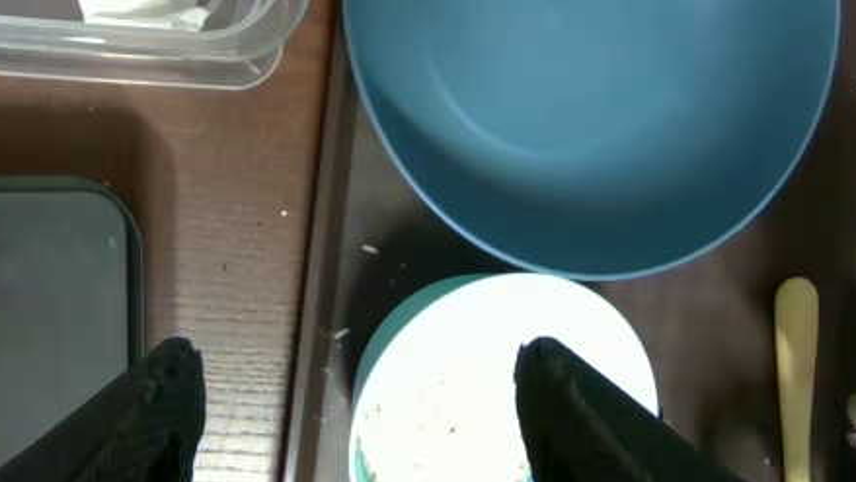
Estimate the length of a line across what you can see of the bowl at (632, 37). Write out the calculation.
True size ≈ 18.9 cm
Endpoints: (348, 37), (837, 37)
Size in pixels = 837 − 348 = 489 px
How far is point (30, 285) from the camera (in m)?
0.232
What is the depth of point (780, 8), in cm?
25.5
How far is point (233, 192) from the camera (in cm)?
24.9
